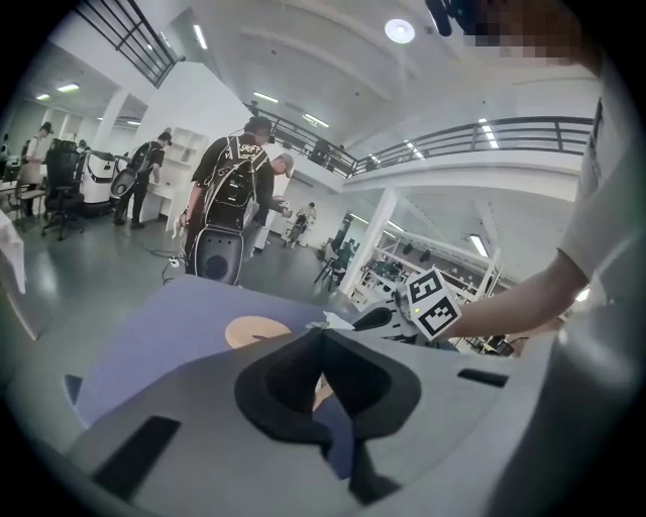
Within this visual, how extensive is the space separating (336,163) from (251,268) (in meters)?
4.201

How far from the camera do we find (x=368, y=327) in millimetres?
263

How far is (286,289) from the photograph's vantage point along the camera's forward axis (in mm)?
2384

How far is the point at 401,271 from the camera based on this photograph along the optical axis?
2.545 metres

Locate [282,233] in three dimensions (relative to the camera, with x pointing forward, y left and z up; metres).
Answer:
(5.118, 1.336, 0.704)

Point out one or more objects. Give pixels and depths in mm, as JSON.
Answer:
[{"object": "lid", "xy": [258, 330], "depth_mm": 452}]

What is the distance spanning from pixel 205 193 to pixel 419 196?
381.3cm

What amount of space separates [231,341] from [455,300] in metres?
0.517

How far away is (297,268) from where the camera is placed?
346.1 centimetres

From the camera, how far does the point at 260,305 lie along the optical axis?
59.8 cm

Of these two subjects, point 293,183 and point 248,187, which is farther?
point 293,183

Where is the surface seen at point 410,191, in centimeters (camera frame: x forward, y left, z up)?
(258.6, -173.7, 122.3)

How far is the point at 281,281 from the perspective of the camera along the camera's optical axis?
8.374 feet

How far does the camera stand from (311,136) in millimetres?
4167

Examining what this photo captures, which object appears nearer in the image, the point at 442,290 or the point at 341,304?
the point at 442,290

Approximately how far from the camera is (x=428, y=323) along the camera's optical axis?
18.0 centimetres

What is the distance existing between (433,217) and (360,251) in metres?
2.650
